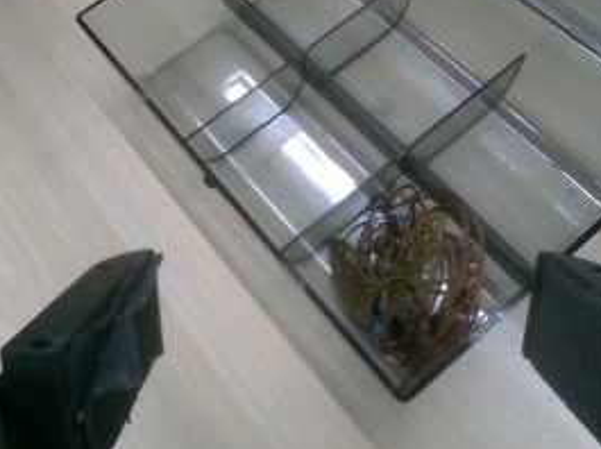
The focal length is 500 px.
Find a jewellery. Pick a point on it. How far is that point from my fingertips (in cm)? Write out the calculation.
Where the fingertips would meet: at (335, 271), depth ≈ 11.2 cm
Jewellery: at (409, 266), depth ≈ 16.4 cm
Ahead = object depth − fingertip depth = 16.4 − 11.2 = 5.2 cm
Right of the fingertips ≈ 2.9 cm
Down from the fingertips ≈ 0.1 cm
Straight-line distance = √(ahead² + right² + down²) = √(5.2² + 2.9² + 0.1²) = 6.0 cm
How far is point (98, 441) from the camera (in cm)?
7.3
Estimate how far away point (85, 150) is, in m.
0.22
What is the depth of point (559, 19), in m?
0.21
